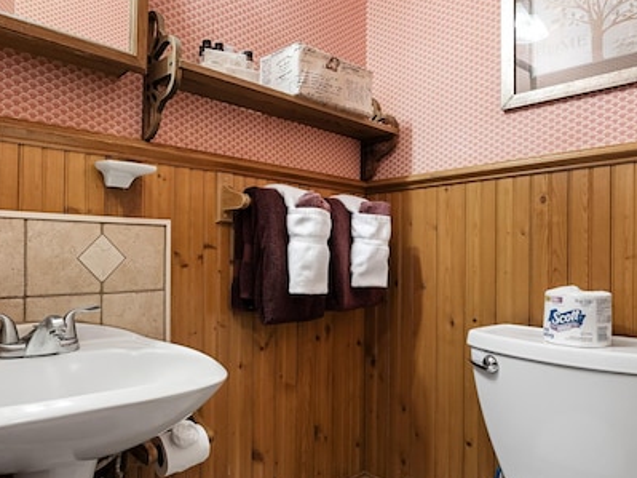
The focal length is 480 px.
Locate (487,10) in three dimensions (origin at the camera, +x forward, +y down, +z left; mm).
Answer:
(1553, -681, -492)

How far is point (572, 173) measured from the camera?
4.51 feet

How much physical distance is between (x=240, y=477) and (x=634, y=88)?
1430 mm

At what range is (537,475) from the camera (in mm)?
1165

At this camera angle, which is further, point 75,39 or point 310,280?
point 310,280

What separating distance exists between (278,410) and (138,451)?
543 millimetres

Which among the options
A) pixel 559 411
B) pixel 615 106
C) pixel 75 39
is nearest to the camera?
pixel 75 39

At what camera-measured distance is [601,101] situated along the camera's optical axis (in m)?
1.36

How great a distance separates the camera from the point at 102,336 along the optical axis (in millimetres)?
988

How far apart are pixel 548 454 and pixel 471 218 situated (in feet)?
2.20

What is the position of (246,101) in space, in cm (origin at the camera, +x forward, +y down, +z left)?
(135, -38, 21)

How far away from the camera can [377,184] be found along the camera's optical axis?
5.72 feet

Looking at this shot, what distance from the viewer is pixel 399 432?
1641 mm

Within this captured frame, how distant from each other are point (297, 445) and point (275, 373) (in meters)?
0.26

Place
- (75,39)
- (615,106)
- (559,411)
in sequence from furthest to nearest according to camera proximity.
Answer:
(615,106) > (559,411) > (75,39)

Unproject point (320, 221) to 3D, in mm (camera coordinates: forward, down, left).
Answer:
(1285, -45, 3)

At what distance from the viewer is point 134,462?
1075 millimetres

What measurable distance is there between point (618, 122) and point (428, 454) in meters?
1.08

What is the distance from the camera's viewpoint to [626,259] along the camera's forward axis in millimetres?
1293

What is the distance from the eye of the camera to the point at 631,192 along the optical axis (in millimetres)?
1295

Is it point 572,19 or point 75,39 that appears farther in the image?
point 572,19

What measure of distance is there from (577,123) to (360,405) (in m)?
1.09

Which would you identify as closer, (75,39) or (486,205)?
(75,39)
